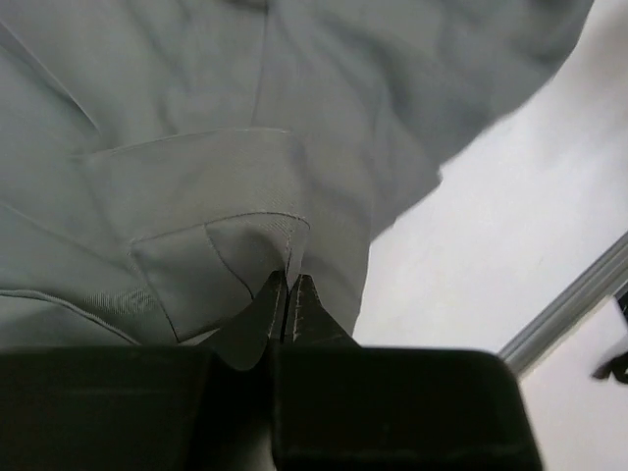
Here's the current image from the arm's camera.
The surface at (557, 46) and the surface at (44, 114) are 0.343 m apart.
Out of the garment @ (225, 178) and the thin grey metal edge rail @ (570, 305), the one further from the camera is the thin grey metal edge rail.
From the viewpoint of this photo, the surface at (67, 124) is 0.208 m away.
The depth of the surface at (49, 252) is 0.211 m.
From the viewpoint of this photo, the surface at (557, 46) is 0.281 m away.
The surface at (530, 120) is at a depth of 0.310 m.
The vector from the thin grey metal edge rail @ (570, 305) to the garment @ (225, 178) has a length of 0.334 m.
